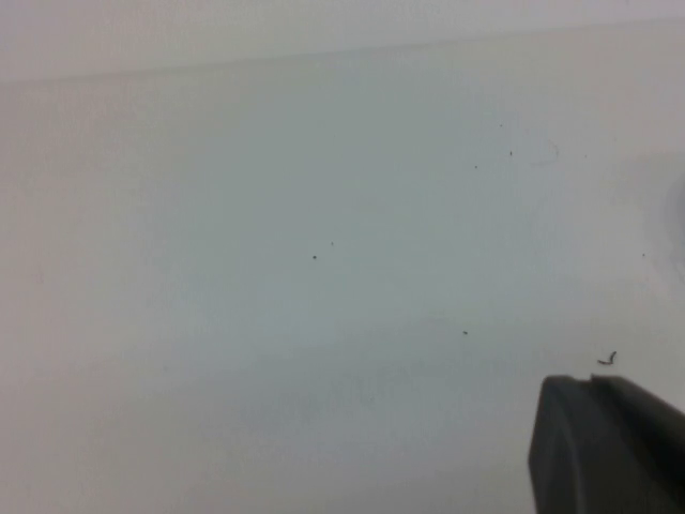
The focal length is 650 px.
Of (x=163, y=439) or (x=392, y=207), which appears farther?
(x=392, y=207)

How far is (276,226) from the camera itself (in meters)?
0.393

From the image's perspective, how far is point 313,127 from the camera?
0.478 meters

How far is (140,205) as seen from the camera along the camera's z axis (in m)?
0.419

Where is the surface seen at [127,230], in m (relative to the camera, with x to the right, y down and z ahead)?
(-0.132, -0.020, 0.399)

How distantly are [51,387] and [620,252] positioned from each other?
29.8 centimetres

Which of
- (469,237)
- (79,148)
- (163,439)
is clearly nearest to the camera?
(163,439)

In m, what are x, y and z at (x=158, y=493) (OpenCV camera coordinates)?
(-0.075, 0.093, 0.265)

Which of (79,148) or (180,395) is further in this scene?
(79,148)

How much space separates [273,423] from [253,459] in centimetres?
1.9

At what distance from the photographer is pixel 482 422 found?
11.00 inches

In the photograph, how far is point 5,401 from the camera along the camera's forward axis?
30.5 cm

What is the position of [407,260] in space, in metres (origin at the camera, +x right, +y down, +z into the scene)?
(0.035, -0.001, 0.361)

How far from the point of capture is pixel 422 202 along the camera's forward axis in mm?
400

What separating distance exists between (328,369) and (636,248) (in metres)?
0.182

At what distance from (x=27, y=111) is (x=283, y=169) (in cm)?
23.7

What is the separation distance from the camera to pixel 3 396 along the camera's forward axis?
30.8 cm

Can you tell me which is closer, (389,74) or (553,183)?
(553,183)

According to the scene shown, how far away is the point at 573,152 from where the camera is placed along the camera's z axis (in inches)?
16.92

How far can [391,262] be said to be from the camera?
0.361m

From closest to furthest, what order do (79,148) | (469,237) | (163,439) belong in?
1. (163,439)
2. (469,237)
3. (79,148)

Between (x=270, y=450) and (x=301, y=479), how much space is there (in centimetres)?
2.0

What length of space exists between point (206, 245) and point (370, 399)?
149mm
